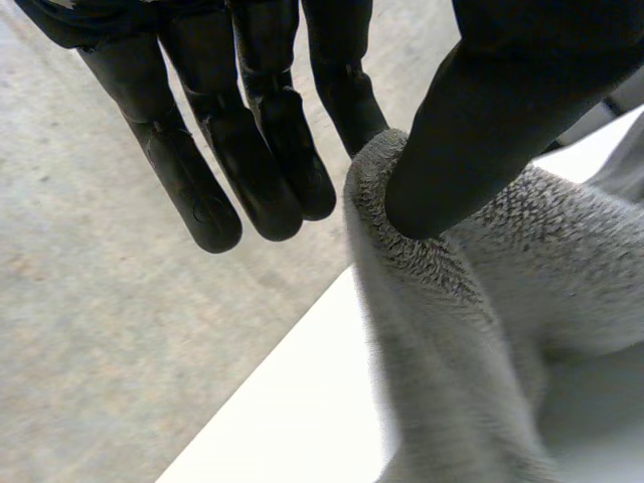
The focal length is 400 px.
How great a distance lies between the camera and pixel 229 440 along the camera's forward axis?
641 mm

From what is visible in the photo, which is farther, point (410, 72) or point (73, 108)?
point (410, 72)

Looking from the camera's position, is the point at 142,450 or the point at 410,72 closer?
the point at 142,450

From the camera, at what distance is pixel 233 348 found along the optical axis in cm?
75.6

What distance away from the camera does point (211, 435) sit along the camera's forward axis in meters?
0.69

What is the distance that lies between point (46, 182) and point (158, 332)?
305 mm

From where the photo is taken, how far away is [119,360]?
2.173ft

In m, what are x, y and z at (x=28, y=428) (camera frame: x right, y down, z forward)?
(-0.451, 0.282, 0.601)

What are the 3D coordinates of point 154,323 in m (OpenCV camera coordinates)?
(-0.296, 0.138, 0.691)

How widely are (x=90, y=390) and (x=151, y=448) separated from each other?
0.479 ft

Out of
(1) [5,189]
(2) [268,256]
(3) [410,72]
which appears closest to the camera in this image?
(1) [5,189]

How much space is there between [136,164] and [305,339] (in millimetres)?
439

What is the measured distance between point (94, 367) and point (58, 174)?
1.055ft

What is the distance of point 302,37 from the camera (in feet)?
2.85

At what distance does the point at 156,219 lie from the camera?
703 mm

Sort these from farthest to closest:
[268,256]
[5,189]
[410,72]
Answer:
1. [410,72]
2. [268,256]
3. [5,189]

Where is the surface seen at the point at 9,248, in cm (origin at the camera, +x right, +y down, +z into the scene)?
(-48.1, 0.5, 60.0)

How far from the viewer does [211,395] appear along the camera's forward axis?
73.0 centimetres

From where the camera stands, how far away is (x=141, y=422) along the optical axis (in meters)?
0.67

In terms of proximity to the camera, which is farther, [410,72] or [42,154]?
[410,72]

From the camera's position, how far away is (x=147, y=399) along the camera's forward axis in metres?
0.68

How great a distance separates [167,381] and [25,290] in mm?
269

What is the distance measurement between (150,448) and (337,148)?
0.69 metres
